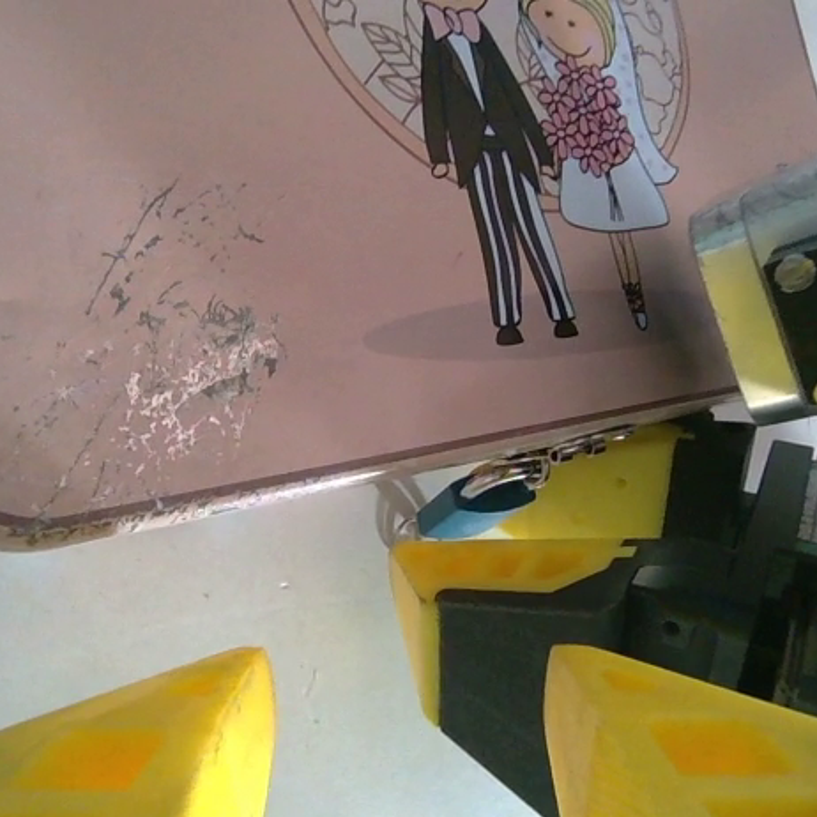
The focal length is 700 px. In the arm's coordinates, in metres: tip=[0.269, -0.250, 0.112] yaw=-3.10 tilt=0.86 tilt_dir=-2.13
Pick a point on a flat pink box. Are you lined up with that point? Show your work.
Flat pink box: pixel (186, 266)
Where the gripper would land if lowered vertically: (196, 640)
Offset right in the image ≈ -0.030 m
Offset up in the image ≈ 0.058 m
Image right, in the arm's axes = (cos(yaw), sin(yaw)) = (cos(-3.10), sin(-3.10)) = (-0.999, -0.042)
Image up, in the arm's axes = (-sin(yaw), cos(yaw)) = (0.042, -0.999)
Move = offset right * image right + offset up * image up = -0.030 * (-0.999, -0.042) + 0.058 * (0.042, -0.999) = (0.032, -0.057) m
Goal = tip + move = (0.269, -0.250) + (0.032, -0.057) = (0.301, -0.307) m
Length of the move = sqrt(0.032^2 + (-0.057)^2) = 0.065 m
Lined up (within 0.02 m)? 0.065 >= 0.02, so no
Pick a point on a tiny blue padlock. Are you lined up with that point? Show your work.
Tiny blue padlock: pixel (471, 506)
Where the gripper would land if lowered vertically: (196, 640)
Offset right in the image ≈ 0.057 m
Offset up in the image ≈ 0.033 m
Image right, in the arm's axes = (cos(yaw), sin(yaw)) = (cos(-3.10), sin(-3.10)) = (-0.999, -0.042)
Image up, in the arm's axes = (-sin(yaw), cos(yaw)) = (0.042, -0.999)
Move = offset right * image right + offset up * image up = 0.057 * (-0.999, -0.042) + 0.033 * (0.042, -0.999) = (-0.056, -0.035) m
Goal = tip + move = (0.269, -0.250) + (-0.056, -0.035) = (0.213, -0.285) m
Length of the move = sqrt((-0.056)^2 + (-0.035)^2) = 0.066 m
Lined up (within 0.02 m)? 0.066 >= 0.02, so no
